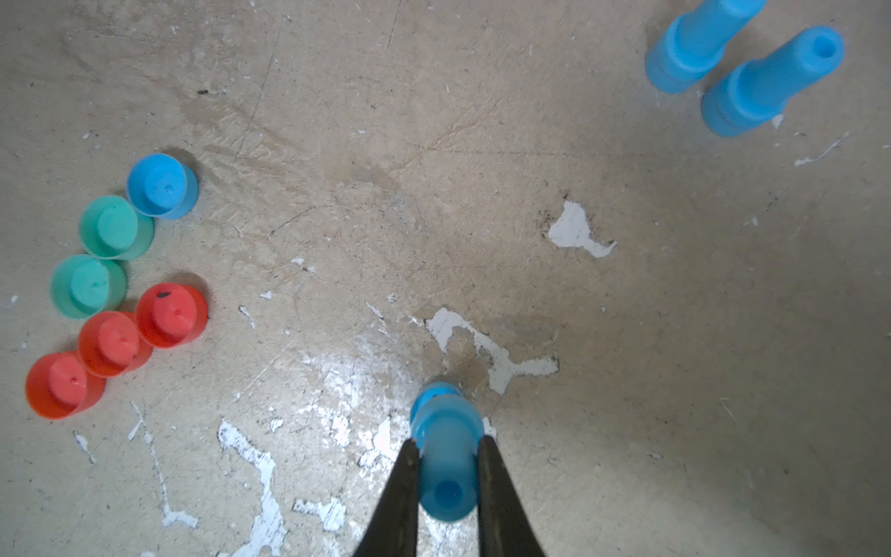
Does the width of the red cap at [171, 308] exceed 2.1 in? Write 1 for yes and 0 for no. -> 0
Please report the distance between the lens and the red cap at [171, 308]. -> Roughly 14.1 cm.
